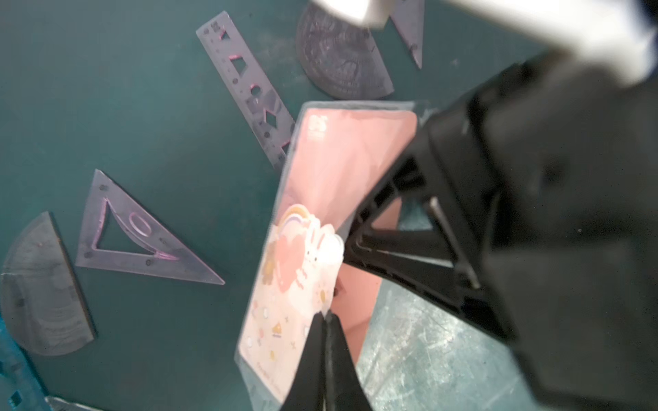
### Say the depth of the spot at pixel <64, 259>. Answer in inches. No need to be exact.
7

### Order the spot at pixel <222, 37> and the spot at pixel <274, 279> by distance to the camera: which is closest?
spot at pixel <274, 279>

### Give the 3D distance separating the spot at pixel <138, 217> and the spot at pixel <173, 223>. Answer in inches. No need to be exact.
1

